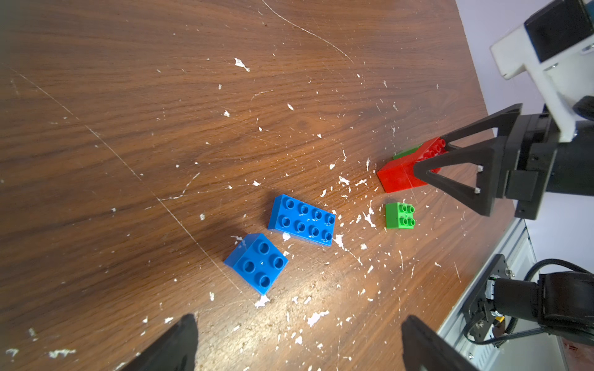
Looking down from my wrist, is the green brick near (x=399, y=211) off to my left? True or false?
False
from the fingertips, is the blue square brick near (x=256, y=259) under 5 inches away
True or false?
True
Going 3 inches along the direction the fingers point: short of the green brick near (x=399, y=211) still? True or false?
True
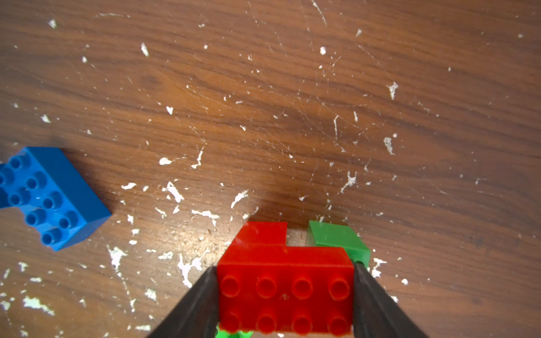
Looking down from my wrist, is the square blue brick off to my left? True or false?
True
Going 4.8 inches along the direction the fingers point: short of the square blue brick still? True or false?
False
